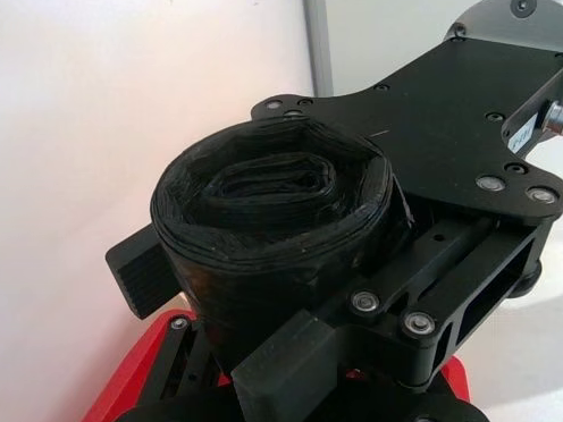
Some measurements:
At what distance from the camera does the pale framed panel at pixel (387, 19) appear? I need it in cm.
81.2
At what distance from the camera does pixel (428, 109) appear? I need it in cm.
12.3
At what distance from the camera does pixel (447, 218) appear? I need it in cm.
9.4
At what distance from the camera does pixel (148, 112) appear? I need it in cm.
42.0
